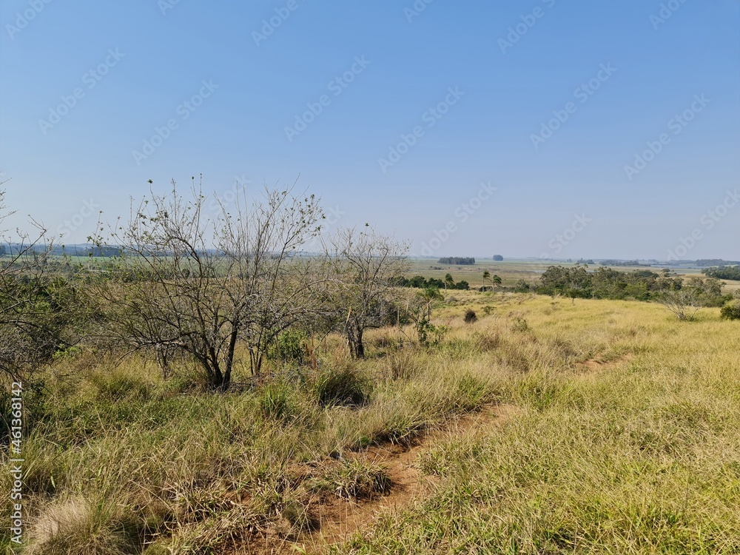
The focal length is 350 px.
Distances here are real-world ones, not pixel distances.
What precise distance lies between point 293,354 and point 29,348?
3868 mm

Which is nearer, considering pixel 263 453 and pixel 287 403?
pixel 263 453

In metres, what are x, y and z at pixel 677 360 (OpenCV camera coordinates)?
(6.43, 1.73, 7.38)

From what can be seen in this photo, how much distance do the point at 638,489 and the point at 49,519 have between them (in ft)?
13.0

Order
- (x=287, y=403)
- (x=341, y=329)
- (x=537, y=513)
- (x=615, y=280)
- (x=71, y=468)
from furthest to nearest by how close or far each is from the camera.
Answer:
(x=615, y=280) > (x=341, y=329) > (x=287, y=403) > (x=71, y=468) > (x=537, y=513)

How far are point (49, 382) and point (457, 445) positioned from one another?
5725 mm

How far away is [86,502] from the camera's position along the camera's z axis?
2447 millimetres

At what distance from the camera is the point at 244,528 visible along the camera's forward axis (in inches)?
99.2

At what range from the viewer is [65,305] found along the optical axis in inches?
232

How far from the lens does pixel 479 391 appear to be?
17.3ft

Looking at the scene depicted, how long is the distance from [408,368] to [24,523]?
5080mm

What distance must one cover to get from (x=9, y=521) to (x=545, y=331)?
16.2 m

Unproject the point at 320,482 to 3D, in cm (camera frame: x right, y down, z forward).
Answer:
(-42, 175, 302)

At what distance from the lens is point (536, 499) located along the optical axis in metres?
2.50

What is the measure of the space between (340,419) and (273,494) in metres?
1.33

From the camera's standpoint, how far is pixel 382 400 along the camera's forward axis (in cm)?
475

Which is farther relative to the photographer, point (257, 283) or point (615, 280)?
point (615, 280)

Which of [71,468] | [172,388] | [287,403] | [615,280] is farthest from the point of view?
[615,280]

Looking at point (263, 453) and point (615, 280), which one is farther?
point (615, 280)

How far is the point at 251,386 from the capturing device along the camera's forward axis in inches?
205

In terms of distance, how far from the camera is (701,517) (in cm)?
216

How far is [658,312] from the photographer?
2272 centimetres

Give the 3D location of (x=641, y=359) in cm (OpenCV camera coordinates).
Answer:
(626, 189, 814)
